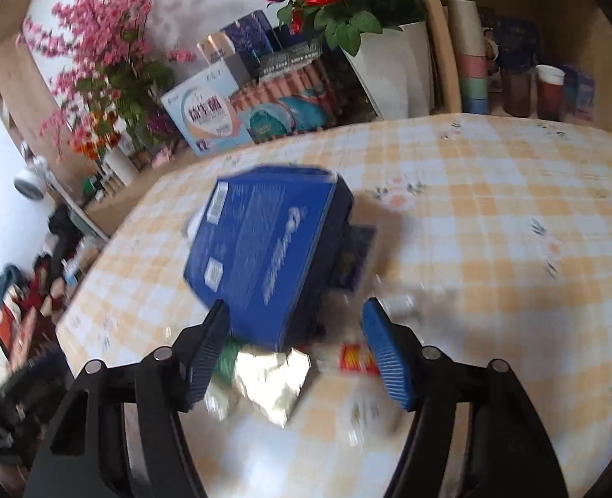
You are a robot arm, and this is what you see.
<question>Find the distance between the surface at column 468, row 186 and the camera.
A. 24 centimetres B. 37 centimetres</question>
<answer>A</answer>
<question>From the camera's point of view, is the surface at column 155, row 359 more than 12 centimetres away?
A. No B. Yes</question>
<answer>A</answer>
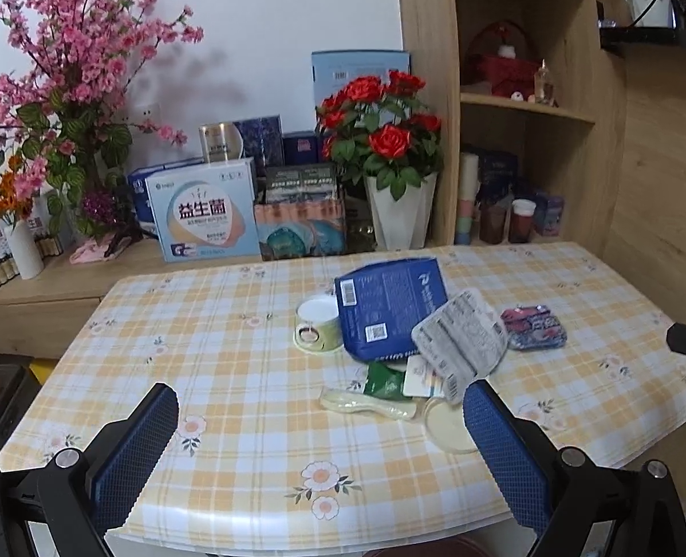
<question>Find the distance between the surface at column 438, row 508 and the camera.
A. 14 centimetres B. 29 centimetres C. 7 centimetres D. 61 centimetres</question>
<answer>B</answer>
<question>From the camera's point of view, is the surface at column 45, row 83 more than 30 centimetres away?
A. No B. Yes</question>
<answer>B</answer>
